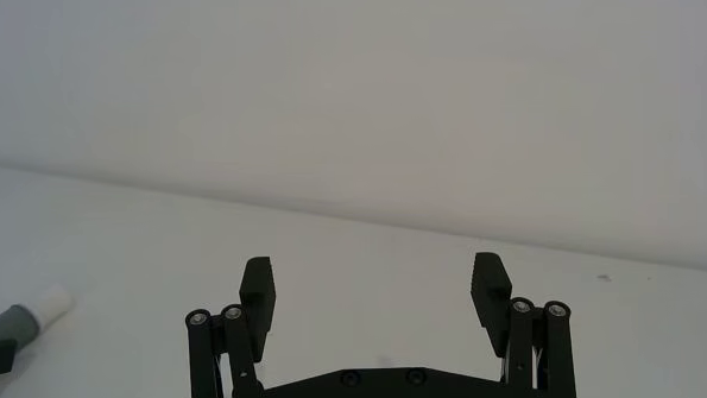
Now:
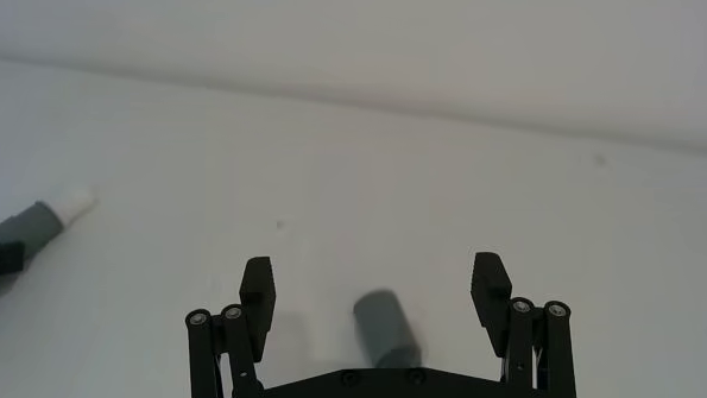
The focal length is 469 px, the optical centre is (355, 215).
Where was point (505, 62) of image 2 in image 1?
[495, 178]
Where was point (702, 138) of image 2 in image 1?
[700, 255]
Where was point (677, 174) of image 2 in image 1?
[679, 290]
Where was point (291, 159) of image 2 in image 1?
[280, 268]
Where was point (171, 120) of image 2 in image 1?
[165, 227]
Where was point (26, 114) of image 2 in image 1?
[24, 217]
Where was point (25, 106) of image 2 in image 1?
[25, 209]
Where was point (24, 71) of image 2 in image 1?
[32, 178]
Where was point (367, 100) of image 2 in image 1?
[361, 213]
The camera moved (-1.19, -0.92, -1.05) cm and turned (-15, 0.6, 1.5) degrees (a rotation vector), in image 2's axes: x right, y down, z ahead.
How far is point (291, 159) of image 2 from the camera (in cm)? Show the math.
Match in image 1: (280, 268)
Lens distortion: small
Corrected for the turn = (280, 268) rotated by (15, -0.6, -1.5) degrees = (274, 147)
Parallax in x = 274 − 291 = -17 px
Pixels from centre = 274 − 355 = -81 px
Depth = (focal length × move right − pixels from centre × move ahead) / parallax = (469 × (-1.19) − (-81) × (-1.05)) / (-17) = (-558.11 − 85.05) / (-17) = -643.16 / (-17) = 37.8 cm
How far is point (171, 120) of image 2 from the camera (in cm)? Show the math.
Match in image 1: (165, 227)
Lens distortion: small
Corrected for the turn = (165, 227) rotated by (15, -0.6, -1.5) degrees = (153, 107)
Parallax in x = 153 − 171 = -18 px
Pixels from centre = 153 − 355 = -202 px
Depth = (focal length × move right − pixels from centre × move ahead) / parallax = (469 × (-1.19) − (-202) × (-1.05)) / (-18) = (-558.11 − 212.1) / (-18) = -770.21 / (-18) = 42.8 cm
